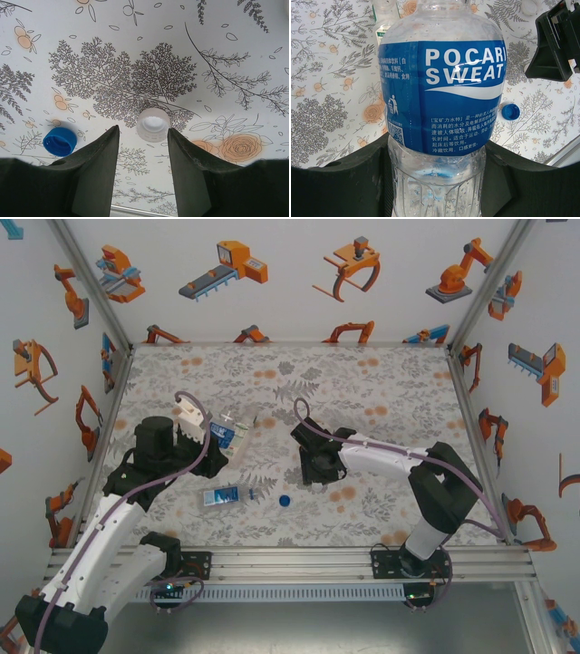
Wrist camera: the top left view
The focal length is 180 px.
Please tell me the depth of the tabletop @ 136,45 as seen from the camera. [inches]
5.2 in
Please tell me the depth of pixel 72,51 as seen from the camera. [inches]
5.5 in
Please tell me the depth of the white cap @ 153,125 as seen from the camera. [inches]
6.4 in
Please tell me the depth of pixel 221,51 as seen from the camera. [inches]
5.0 in
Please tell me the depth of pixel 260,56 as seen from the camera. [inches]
5.0 in
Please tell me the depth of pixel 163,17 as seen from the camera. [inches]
4.7 in
